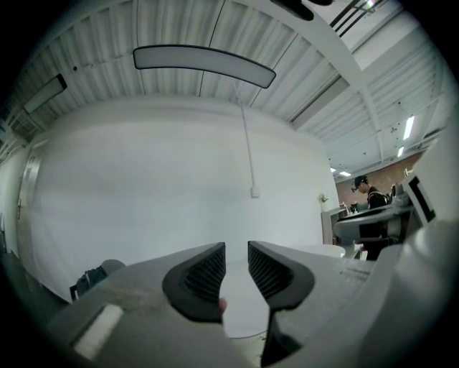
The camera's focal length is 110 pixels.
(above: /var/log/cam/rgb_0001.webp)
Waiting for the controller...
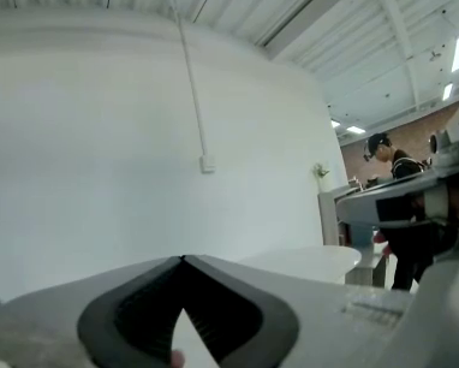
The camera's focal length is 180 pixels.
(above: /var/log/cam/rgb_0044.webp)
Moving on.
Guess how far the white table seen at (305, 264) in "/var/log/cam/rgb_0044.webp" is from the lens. The depth is 874 mm.
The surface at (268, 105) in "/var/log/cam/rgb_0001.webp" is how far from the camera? The camera is 1285 mm from the surface at (268, 105) in "/var/log/cam/rgb_0001.webp".
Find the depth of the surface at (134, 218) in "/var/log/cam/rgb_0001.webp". It's 579 mm away.
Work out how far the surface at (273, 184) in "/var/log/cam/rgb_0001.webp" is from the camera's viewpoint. About 1068 mm.
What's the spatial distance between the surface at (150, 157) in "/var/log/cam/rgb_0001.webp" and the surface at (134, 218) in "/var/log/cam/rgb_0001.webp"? Estimated: 475 mm.
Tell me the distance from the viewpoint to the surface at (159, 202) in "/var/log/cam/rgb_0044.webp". It's about 785 mm away.
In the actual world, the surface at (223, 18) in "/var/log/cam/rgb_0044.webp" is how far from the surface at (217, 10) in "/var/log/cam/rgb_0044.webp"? Straight line: 105 mm.
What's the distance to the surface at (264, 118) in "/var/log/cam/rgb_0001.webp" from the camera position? The camera is 1347 mm from the surface at (264, 118) in "/var/log/cam/rgb_0001.webp".
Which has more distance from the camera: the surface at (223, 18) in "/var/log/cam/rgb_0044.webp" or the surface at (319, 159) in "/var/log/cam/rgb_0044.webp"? The surface at (319, 159) in "/var/log/cam/rgb_0044.webp" is further away.
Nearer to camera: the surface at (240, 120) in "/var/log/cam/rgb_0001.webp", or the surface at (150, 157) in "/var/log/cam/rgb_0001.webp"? The surface at (150, 157) in "/var/log/cam/rgb_0001.webp", it seems.
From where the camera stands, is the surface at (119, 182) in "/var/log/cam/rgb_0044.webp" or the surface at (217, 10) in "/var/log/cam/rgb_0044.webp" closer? The surface at (119, 182) in "/var/log/cam/rgb_0044.webp" is the nearer one.
